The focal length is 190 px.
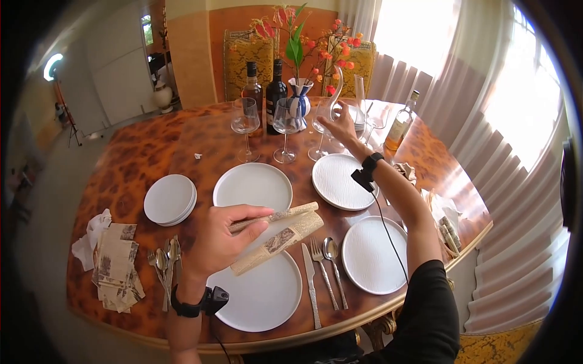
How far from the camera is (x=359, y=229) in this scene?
0.487 metres

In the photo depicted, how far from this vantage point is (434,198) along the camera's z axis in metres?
0.587

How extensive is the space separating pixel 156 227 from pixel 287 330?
0.457m

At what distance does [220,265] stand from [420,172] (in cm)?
82.0

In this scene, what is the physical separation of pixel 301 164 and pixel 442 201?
60.4 cm

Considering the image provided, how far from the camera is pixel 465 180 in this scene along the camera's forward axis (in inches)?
42.95

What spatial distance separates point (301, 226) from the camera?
25.4 centimetres

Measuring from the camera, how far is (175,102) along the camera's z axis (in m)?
2.354

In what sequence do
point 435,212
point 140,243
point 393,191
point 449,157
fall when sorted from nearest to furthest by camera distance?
point 393,191, point 140,243, point 435,212, point 449,157

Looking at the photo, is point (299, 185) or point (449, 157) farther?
point (449, 157)

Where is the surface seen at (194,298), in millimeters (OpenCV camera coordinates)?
(-143, 169, 211)

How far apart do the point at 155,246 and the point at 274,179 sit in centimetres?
40.8

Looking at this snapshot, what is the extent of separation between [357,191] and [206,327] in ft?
1.845

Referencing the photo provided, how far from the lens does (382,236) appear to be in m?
0.481

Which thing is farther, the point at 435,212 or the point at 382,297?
the point at 435,212

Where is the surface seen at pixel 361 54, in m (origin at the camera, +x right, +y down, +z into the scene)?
(0.598, -1.109, 1.223)

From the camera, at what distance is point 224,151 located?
66.1cm

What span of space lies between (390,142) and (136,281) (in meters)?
1.051

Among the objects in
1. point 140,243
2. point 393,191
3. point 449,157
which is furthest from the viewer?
point 449,157

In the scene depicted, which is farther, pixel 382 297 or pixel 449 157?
pixel 449 157

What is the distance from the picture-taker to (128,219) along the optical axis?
439mm

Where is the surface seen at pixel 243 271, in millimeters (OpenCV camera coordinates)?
(-61, 113, 219)

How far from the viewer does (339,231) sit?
0.494 meters
